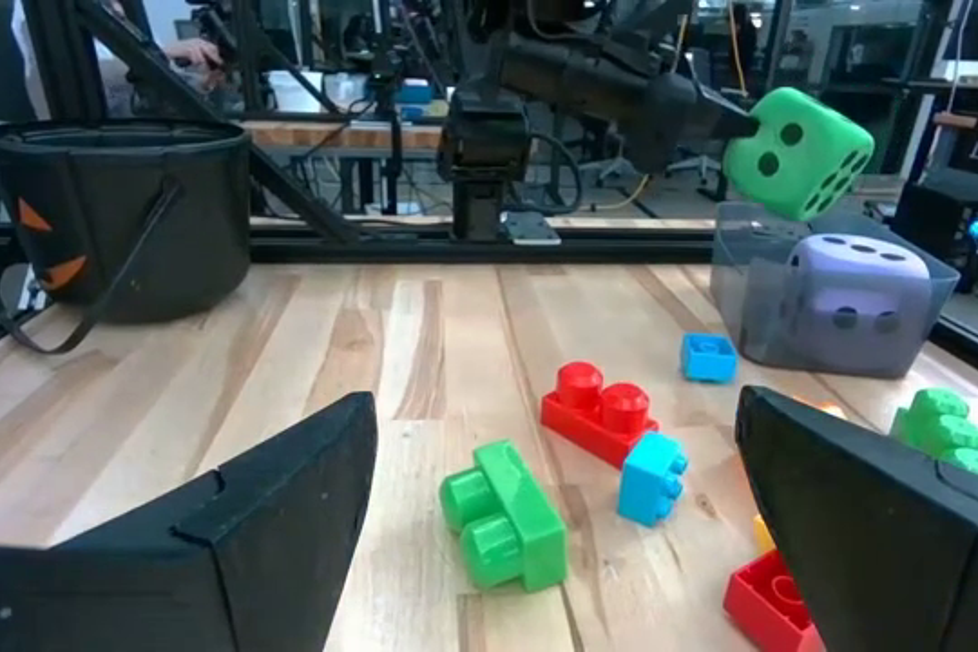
Q1. Which direction should a lid resting on the green brick located at [500, 513] be shifted in the image to cover the blue brick located at [652, 468] instead, left or right?
A1. Right

Q2. Should I tell a person facing the camera to turn to their right from the blue brick located at [652, 468] to find the green brick located at [500, 513]?
A2. Yes

